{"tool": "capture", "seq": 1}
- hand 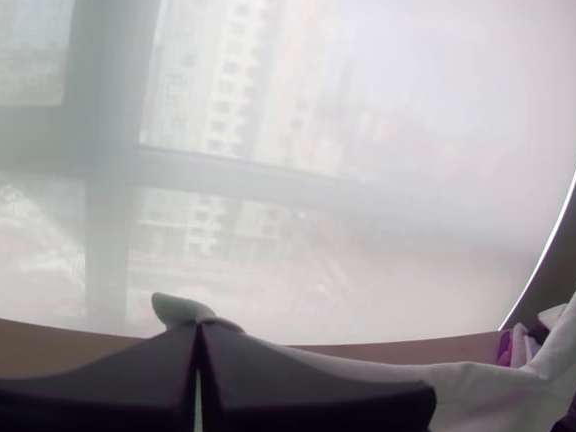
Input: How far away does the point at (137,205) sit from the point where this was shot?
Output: 20.5 inches.
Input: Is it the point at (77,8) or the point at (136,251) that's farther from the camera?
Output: The point at (136,251).
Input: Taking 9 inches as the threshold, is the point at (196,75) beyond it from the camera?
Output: Yes.
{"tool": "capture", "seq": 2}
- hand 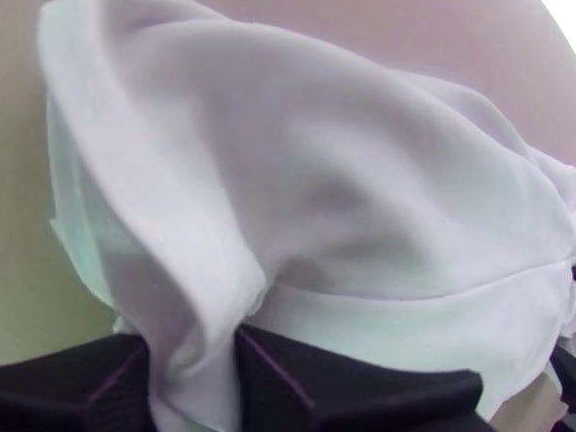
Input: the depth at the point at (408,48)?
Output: 4.8 inches.
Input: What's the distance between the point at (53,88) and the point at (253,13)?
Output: 2.4 inches.
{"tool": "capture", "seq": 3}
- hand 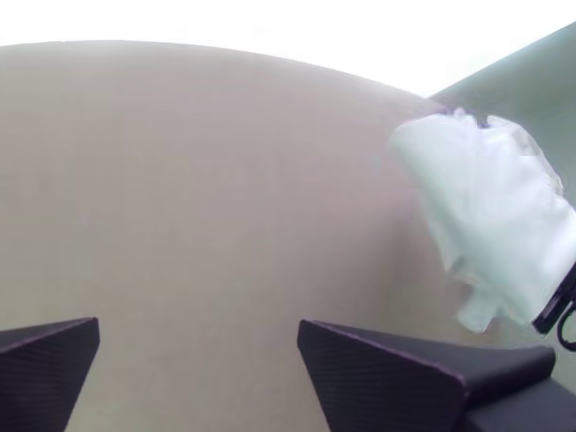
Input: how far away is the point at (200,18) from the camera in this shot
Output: 19.0 inches.
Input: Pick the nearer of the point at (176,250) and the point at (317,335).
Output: The point at (317,335).
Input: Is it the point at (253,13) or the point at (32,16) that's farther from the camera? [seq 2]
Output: The point at (253,13).
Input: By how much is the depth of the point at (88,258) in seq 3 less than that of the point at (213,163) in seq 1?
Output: 11.9 inches.
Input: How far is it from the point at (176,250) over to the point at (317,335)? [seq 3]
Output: 8.1 inches.
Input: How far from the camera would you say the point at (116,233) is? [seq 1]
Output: 20.8 inches.
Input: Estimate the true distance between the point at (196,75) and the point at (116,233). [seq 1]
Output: 11.5 inches.
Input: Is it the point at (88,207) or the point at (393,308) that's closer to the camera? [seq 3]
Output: The point at (88,207).
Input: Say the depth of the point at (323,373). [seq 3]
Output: 3.7 inches.
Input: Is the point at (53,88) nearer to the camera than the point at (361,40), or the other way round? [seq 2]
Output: The point at (53,88).
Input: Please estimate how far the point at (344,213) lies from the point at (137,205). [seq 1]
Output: 14.6 inches.
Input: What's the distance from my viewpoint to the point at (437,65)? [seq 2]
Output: 5.2 inches.
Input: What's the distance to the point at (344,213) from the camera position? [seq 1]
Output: 25.5 inches.
